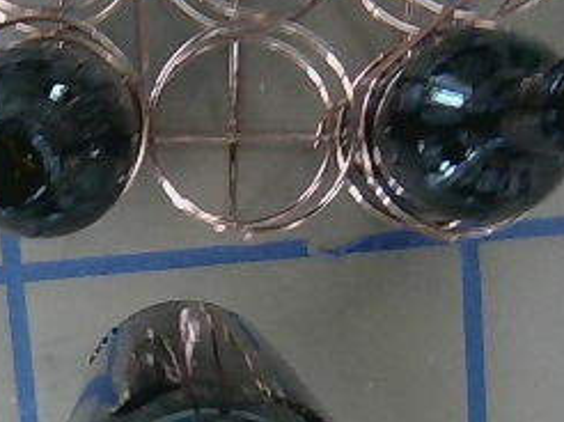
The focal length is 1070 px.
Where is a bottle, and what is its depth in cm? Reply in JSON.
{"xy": [482, 120], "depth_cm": 36.4}
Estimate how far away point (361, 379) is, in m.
0.563
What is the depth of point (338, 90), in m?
0.539
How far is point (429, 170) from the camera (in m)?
0.390
